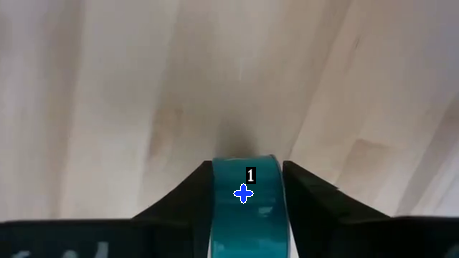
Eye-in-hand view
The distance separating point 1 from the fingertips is two centimetres.
